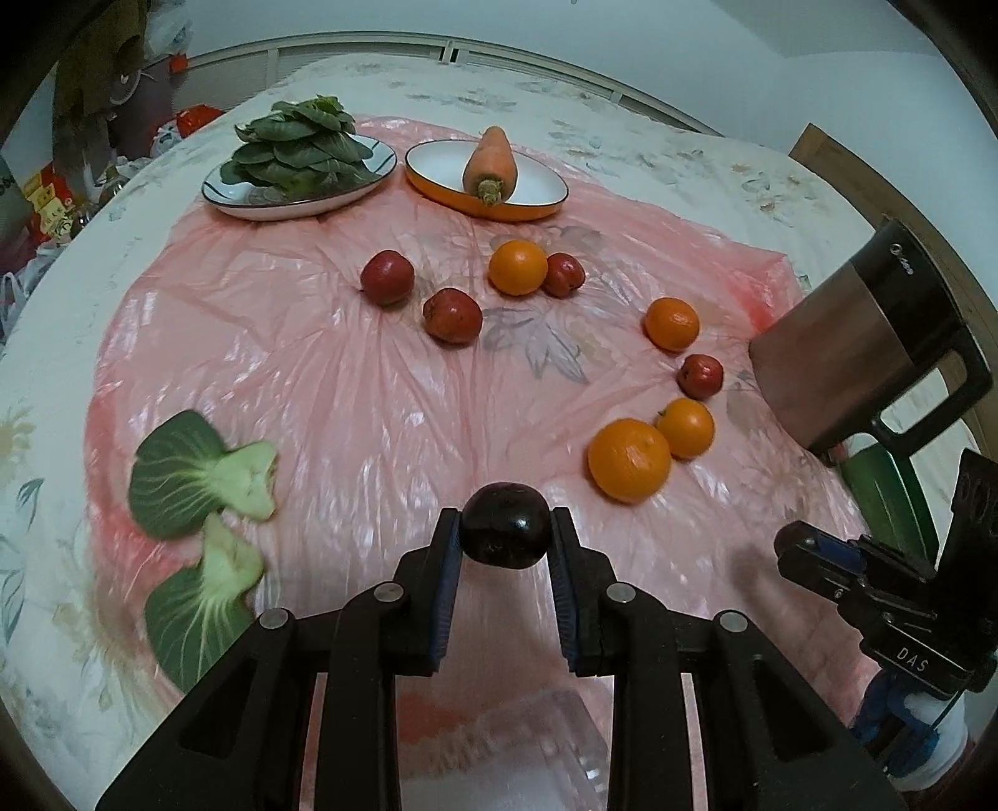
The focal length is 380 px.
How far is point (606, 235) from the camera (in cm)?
34.0
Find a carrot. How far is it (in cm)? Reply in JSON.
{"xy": [490, 164], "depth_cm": 27.5}
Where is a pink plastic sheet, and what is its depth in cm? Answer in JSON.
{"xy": [350, 387], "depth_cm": 17.5}
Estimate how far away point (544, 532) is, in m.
0.106
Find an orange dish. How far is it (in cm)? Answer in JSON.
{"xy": [437, 169], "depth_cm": 31.7}
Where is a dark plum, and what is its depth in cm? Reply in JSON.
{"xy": [506, 524], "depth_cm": 10.4}
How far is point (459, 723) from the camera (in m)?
0.119
